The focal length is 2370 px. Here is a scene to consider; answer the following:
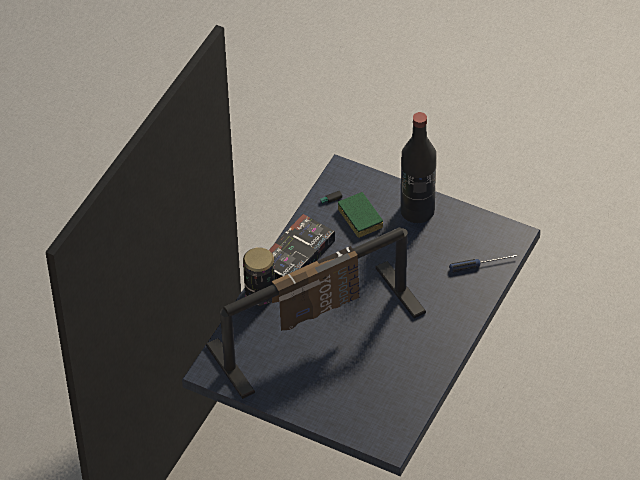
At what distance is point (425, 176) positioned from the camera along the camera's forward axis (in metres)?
5.085

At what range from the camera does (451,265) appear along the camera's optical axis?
5098 millimetres

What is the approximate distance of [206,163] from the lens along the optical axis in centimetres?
540.7

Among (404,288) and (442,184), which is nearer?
(404,288)

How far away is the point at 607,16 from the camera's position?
693.2 centimetres

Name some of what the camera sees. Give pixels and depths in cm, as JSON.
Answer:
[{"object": "sponge", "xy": [360, 214], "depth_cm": 518.6}, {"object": "screwdriver", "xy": [470, 264], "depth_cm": 510.2}]

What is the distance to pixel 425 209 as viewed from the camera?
16.962 ft

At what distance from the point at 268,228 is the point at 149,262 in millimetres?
1160

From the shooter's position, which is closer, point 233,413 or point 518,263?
point 518,263

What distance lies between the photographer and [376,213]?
5.187 meters

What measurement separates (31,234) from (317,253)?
59.97 inches

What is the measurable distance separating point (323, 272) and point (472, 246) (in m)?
0.446

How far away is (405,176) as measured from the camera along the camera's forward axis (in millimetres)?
5102

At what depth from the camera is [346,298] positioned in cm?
495.1

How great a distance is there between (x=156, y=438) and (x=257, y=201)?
3.216 ft

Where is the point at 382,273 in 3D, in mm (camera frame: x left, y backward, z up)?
(-135, -5096, -72)

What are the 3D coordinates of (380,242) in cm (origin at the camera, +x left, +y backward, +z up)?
(-12.5, -490.0, -0.5)
